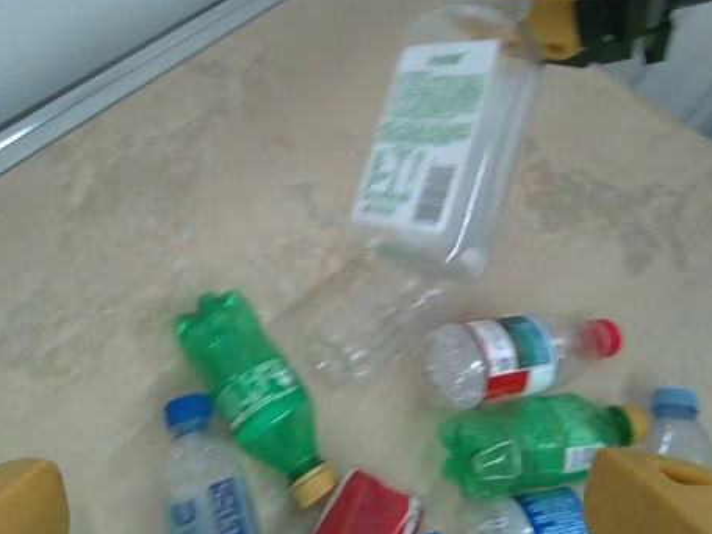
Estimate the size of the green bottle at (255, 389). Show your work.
True span: about 14.2 cm
Edge pixels: (200, 298), (307, 474)
Span in the image = sqrt((307 - 200)^2 + (474 - 298)^2) = 206 px
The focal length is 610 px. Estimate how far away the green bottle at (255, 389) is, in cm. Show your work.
Distance from the camera = focal length * true span / span in the image = 610 * 14.2 / 206 = 42.0 cm
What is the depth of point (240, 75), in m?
0.627
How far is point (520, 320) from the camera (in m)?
0.449
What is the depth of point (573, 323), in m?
0.525
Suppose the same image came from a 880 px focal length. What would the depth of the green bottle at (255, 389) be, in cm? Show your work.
Distance from the camera = focal length * true span / span in the image = 880 * 14.2 / 206 = 60.7 cm
